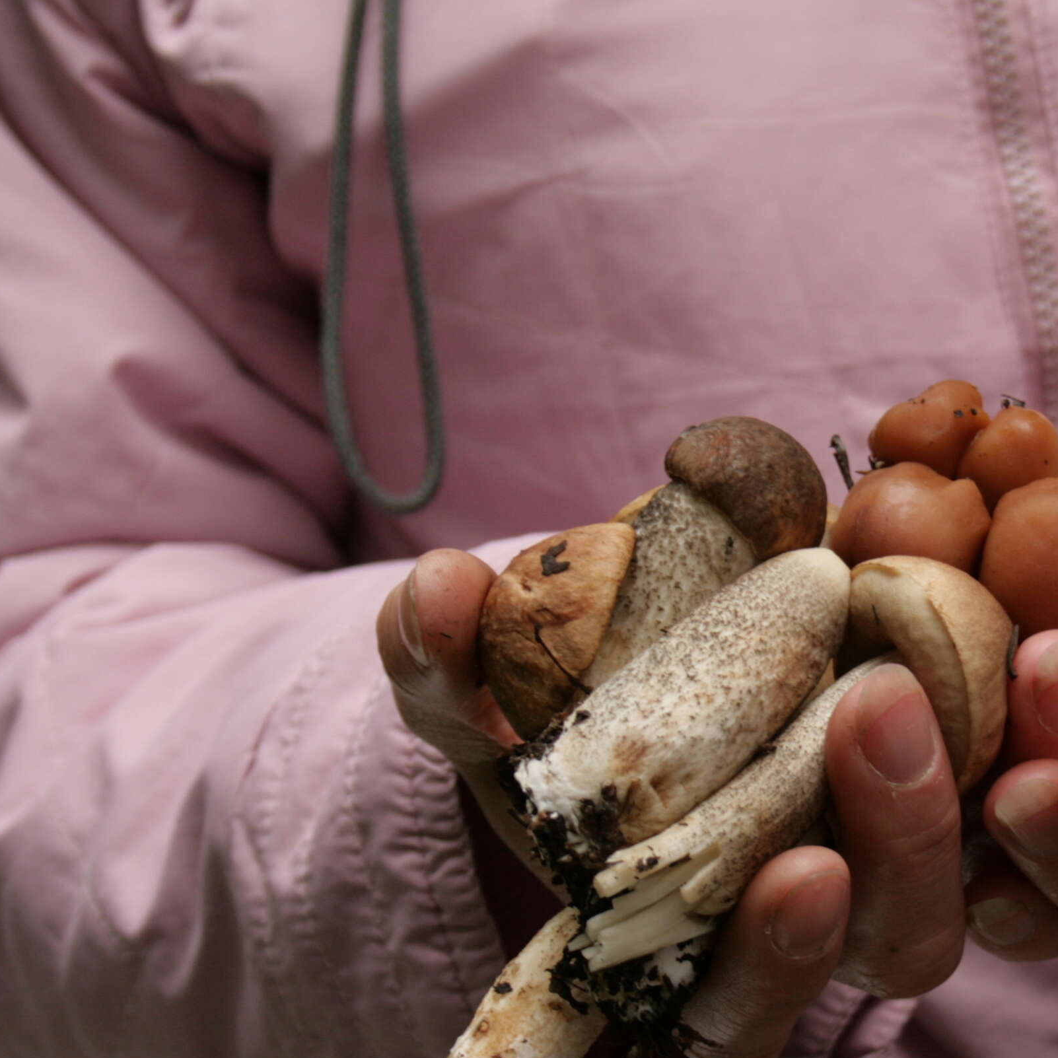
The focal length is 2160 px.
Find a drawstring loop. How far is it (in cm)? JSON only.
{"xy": [395, 117], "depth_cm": 48.0}
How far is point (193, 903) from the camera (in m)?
0.45
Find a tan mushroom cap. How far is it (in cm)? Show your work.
Pixel: (939, 648)
Endpoints: (885, 556), (998, 748)
Span in pixels = sqrt((998 - 885)^2 + (748 - 556)^2) = 223 px
Actual span: about 3.9 cm
Depth = focal length * actual span / span in pixels = 2160 * 3.9 / 223 = 37.8 cm
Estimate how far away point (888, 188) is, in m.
0.48
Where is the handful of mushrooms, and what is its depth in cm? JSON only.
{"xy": [744, 692], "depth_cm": 38.3}
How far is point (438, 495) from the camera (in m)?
0.52
